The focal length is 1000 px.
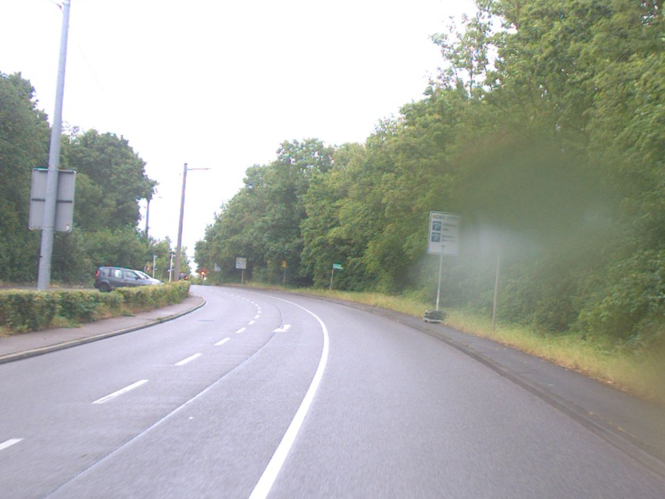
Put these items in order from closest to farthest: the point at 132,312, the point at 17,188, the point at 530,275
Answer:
the point at 530,275 → the point at 132,312 → the point at 17,188

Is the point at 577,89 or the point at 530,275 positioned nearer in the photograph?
the point at 577,89

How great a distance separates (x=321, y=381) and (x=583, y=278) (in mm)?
15251

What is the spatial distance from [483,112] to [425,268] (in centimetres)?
2225

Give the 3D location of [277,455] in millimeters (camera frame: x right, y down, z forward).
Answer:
(-496, 1777, 9063)

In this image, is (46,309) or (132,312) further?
(132,312)

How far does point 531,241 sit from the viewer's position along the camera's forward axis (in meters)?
31.2

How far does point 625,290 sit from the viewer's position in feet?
72.4

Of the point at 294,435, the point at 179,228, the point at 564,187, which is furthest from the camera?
the point at 179,228

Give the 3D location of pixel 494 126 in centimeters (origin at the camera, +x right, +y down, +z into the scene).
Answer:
(560, -407, 3426)

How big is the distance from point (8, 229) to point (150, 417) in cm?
6507

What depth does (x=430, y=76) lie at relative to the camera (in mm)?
60386

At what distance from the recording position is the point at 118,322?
110 feet

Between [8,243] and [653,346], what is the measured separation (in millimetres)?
60147

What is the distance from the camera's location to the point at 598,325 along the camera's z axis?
22.9m

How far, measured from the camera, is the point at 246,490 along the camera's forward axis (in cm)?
747

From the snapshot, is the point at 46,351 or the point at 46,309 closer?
the point at 46,351

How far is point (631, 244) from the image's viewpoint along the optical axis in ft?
70.2

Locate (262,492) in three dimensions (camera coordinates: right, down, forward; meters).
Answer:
(-0.52, 1.72, 7.42)

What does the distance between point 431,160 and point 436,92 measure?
963cm

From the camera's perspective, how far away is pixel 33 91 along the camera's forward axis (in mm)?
79649

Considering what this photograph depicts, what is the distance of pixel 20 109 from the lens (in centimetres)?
7359

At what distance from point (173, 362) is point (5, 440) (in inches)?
373
